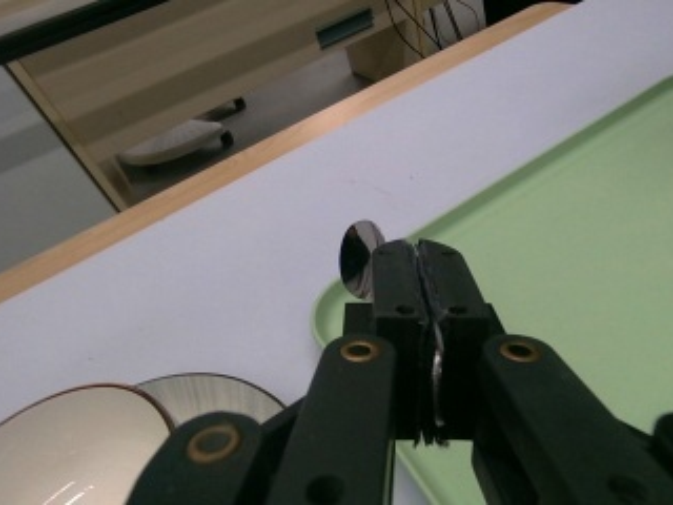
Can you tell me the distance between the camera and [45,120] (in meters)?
1.209

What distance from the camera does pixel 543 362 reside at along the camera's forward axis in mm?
67

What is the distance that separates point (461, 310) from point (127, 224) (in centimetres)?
45.7

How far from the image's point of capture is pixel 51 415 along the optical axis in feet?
0.648

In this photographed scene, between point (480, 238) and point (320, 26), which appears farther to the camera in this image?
point (320, 26)

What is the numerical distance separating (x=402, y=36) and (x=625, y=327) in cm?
155.5

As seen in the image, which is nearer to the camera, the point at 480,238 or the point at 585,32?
the point at 480,238

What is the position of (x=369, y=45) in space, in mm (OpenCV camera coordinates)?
(132, -825, 1807)

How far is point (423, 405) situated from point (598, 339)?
0.590ft

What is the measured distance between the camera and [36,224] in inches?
50.83

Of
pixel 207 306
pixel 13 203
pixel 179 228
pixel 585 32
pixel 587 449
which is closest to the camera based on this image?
pixel 587 449

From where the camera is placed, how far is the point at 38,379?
31.5 centimetres

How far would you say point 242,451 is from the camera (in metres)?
0.056

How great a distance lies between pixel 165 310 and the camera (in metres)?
0.330

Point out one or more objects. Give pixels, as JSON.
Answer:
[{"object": "spoon bowl", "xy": [360, 253]}]

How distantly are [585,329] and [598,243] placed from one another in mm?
66

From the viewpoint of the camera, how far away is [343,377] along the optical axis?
0.219 ft

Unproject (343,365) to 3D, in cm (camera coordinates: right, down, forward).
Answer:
(0.1, 1.7, 7.0)
